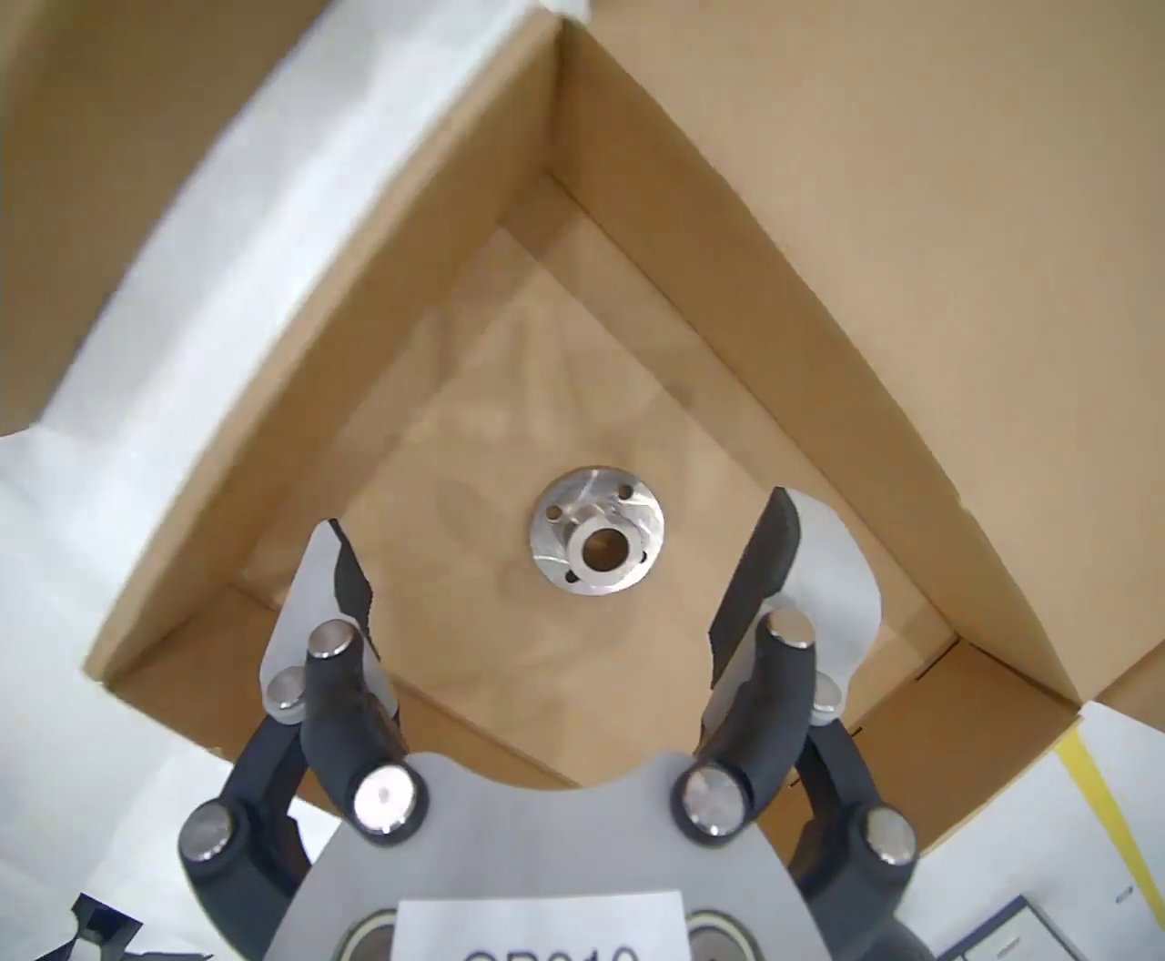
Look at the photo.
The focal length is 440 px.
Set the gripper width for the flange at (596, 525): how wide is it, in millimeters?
approx. 58 mm
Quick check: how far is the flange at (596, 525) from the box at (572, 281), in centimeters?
approx. 9.9 cm
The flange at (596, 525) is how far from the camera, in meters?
approx. 0.186 m
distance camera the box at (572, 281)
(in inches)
approx. 6.7 in
